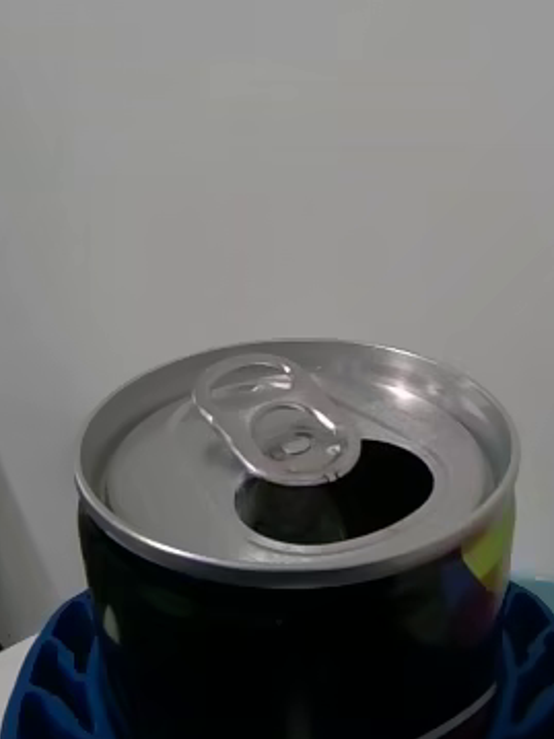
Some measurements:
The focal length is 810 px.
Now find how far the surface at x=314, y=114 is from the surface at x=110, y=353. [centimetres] Looks like 46.5 cm.
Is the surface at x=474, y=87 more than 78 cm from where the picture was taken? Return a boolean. False
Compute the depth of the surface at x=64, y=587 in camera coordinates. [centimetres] It's 141.5 cm away.
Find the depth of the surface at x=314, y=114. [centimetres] Maybe 45.6 cm.
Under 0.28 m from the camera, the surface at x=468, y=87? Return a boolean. False
